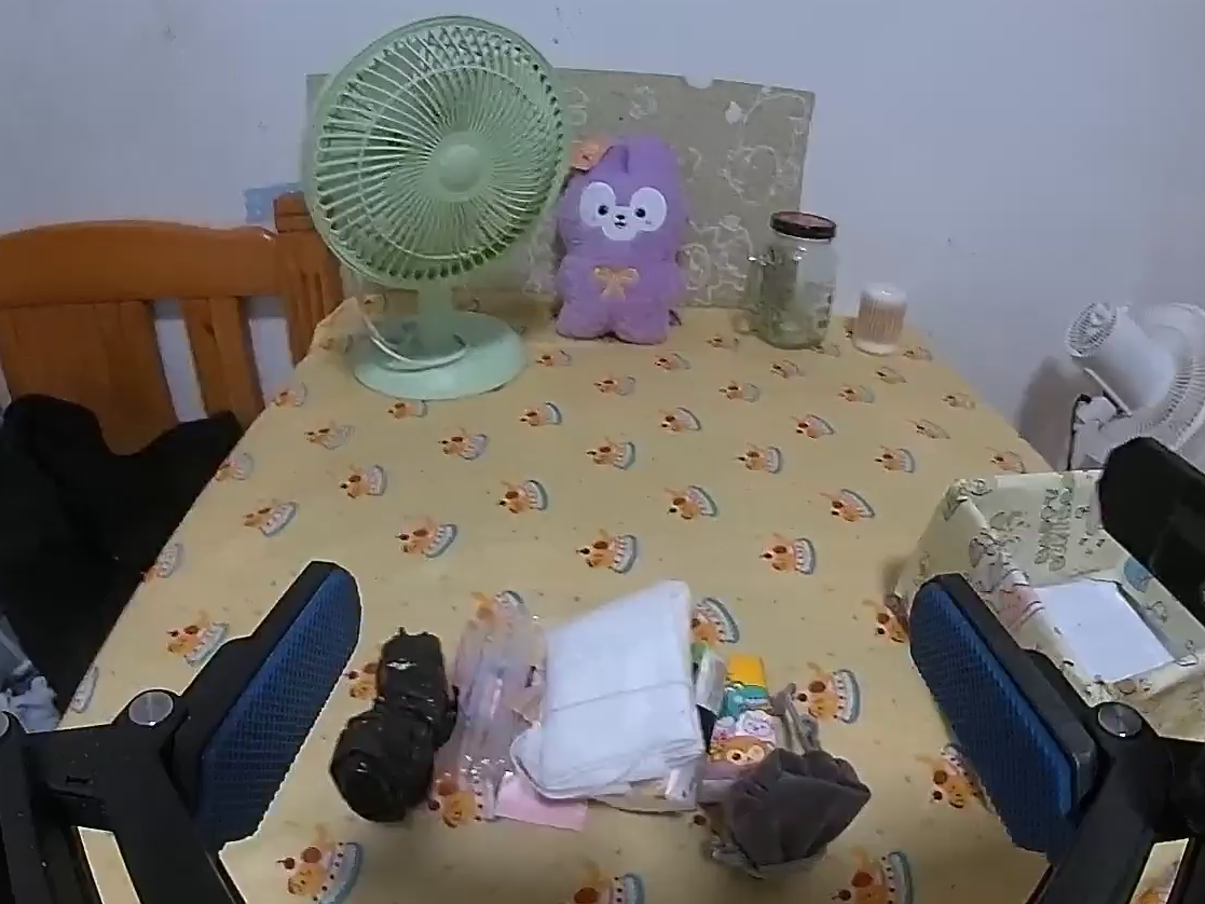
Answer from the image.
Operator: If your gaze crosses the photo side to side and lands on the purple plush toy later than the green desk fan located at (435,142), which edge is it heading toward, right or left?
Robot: Right.
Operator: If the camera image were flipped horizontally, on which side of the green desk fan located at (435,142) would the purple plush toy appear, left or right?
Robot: Left.
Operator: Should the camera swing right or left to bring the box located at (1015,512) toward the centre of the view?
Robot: Right.
